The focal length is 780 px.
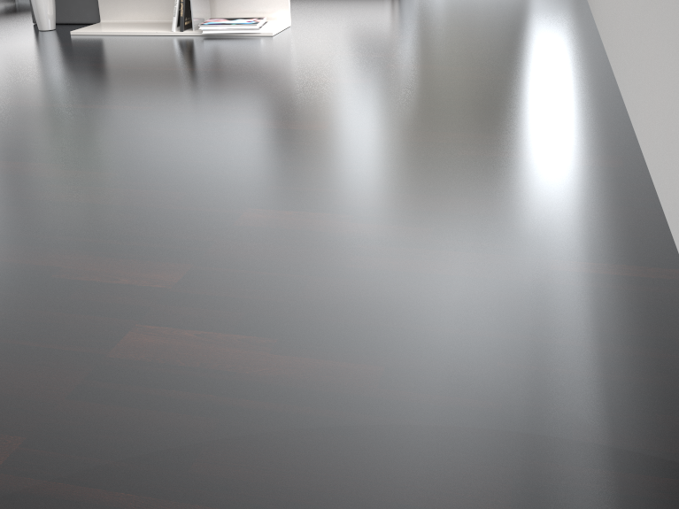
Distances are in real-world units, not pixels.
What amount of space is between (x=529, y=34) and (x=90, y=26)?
205 cm

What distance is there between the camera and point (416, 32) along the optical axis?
10.8ft

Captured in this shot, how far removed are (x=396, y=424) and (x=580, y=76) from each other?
1.84 m

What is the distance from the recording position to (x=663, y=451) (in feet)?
2.74

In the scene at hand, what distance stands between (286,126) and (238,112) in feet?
0.68

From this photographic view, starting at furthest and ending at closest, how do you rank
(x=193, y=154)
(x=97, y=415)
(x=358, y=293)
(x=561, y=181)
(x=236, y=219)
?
(x=193, y=154) → (x=561, y=181) → (x=236, y=219) → (x=358, y=293) → (x=97, y=415)

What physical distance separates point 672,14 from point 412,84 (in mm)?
1101

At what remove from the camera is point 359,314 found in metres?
1.11

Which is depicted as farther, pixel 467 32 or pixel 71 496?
pixel 467 32

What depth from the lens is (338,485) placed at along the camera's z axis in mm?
810

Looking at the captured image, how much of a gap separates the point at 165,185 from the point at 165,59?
4.70 feet

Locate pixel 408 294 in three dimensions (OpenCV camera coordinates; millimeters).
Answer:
(101, 57, 1159)

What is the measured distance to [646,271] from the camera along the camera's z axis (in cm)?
120

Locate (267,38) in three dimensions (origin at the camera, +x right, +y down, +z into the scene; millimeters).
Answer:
(-309, -924, 3266)

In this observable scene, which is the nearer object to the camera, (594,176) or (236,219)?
(236,219)

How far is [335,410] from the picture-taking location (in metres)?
0.92

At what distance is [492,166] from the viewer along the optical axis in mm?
1657

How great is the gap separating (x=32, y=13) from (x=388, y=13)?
1804 mm

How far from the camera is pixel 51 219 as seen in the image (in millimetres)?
1474

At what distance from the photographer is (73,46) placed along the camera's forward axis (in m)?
3.23

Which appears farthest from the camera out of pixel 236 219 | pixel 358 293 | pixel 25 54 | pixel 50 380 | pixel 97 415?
pixel 25 54

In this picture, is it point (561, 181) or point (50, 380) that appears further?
point (561, 181)

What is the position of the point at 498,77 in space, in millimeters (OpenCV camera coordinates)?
(512, -565, 2443)
